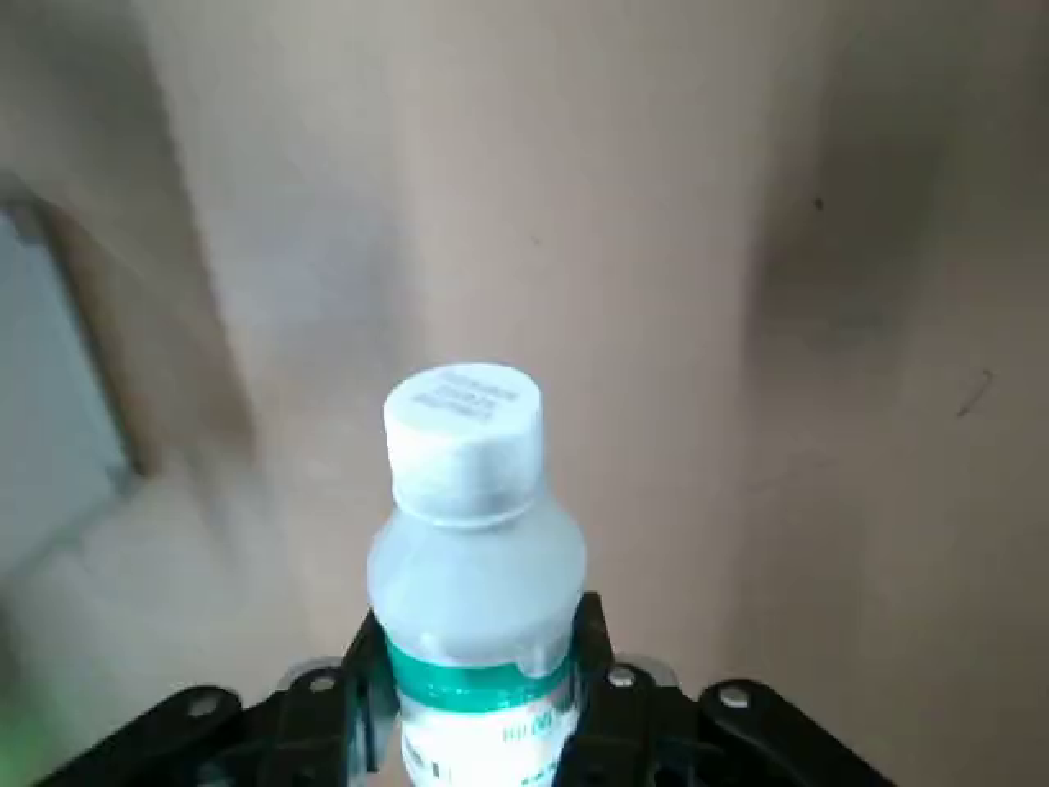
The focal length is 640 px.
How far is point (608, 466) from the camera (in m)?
0.278
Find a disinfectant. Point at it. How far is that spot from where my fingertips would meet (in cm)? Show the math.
Where the fingertips would meet: at (491, 618), depth ≈ 15.6 cm
Disinfectant: at (479, 558), depth ≈ 11.1 cm
Ahead = object depth - fingertip depth = 11.1 - 15.6 = -4.5 cm
Right of the fingertips ≈ 0.0 cm
Down from the fingertips ≈ -2.6 cm
Straight-line distance = √(ahead² + right² + down²) = √((-4.5)² + 0.0² + (-2.6)²) = 5.2 cm
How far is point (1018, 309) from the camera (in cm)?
22.0
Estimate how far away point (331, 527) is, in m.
0.326
